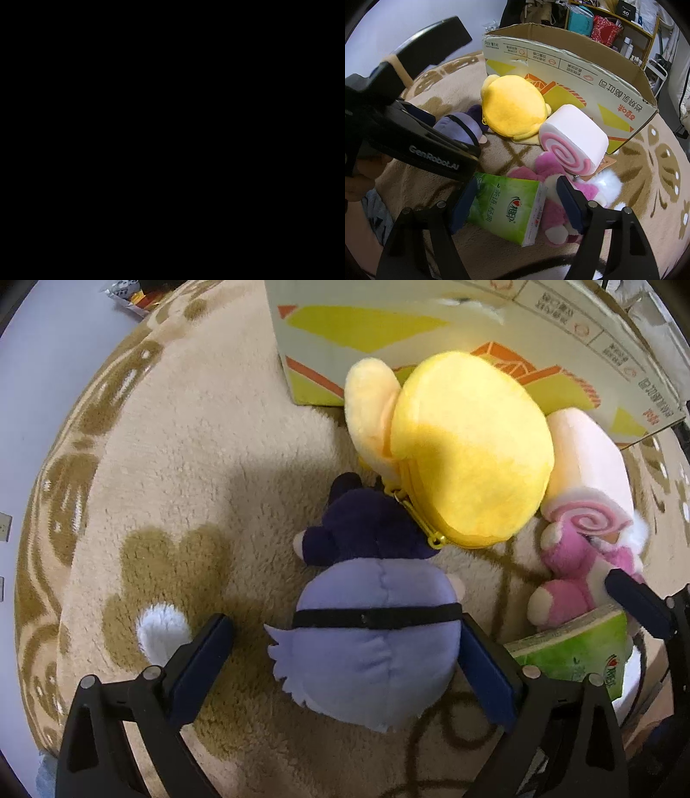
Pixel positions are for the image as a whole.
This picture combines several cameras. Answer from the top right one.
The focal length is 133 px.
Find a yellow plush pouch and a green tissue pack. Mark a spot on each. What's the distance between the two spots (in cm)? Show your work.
Yellow plush pouch: pixel (513, 108), depth ≈ 15.3 cm
Green tissue pack: pixel (506, 204), depth ≈ 9.0 cm
Gap across the image ≈ 8.7 cm
Depth gap = 15.3 − 9.0 = 6.3 cm
Straight-line distance = √(gap across the image² + depth gap²) = √(8.7² + 6.3²) = 10.7 cm
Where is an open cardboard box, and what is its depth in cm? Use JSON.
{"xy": [582, 71], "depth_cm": 11.0}
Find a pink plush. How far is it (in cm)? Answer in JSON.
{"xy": [552, 193], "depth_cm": 11.1}
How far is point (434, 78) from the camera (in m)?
0.284
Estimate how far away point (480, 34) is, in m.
0.877
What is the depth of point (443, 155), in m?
0.074
